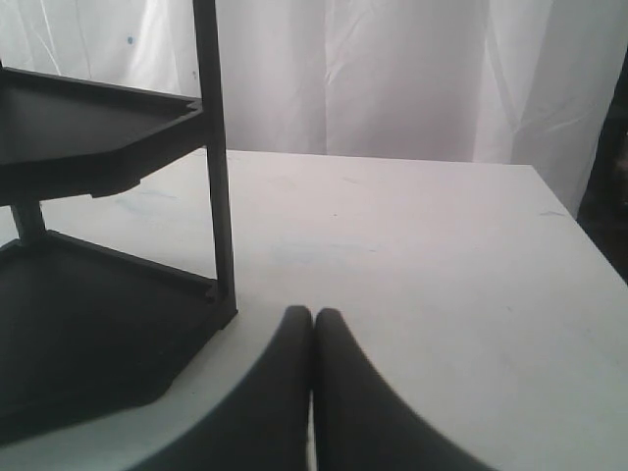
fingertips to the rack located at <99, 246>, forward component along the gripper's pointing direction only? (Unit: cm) 32.1
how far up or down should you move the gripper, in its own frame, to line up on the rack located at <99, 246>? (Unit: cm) 11.6 down
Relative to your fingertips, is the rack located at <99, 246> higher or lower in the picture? higher
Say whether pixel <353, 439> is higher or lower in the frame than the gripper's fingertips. lower
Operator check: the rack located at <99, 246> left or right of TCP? left
